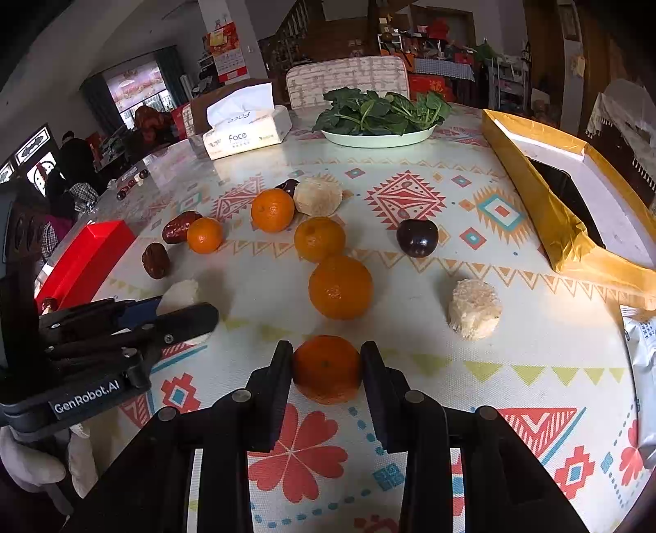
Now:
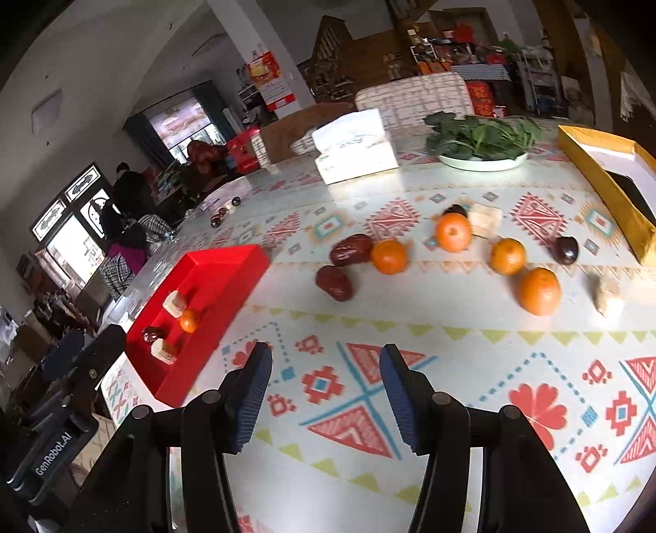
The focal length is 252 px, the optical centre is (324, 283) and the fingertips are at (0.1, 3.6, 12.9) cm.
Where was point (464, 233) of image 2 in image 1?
[278, 210]
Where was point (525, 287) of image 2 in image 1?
[315, 278]
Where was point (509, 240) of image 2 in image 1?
[317, 219]
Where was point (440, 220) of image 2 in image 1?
[259, 196]
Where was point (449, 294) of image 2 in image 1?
[244, 279]
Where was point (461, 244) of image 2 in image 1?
[274, 223]
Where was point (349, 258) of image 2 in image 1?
[178, 236]
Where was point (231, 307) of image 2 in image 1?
[95, 280]
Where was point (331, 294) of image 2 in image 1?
[147, 272]
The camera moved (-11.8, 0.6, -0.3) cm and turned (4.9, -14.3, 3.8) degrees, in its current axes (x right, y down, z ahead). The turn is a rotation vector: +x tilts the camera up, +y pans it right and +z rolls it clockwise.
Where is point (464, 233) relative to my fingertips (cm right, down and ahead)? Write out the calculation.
Match in image 1: (278, 210)
Lens distortion: too large to triangulate
Depth by eye ≈ 19.7 cm
Right of the camera ≈ 12.5 cm
Down from the camera ≈ -4.4 cm
Offset = (right, down, depth) − fingertips = (12.5, -4.4, 19.7) − (0.1, 3.6, 12.9) = (12.4, -8.0, 6.8) cm
Between the fingers? no
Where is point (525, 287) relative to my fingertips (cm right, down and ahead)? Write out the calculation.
Match in image 1: (315, 278)
Lens distortion: too large to triangulate
Depth by eye ≈ 14.0 cm
Right of the camera ≈ 14.7 cm
Down from the camera ≈ 0.3 cm
Offset = (right, down, depth) − fingertips = (14.7, 0.3, 14.0) − (0.1, 3.6, 12.9) = (14.6, -3.3, 1.1) cm
Between the fingers? no
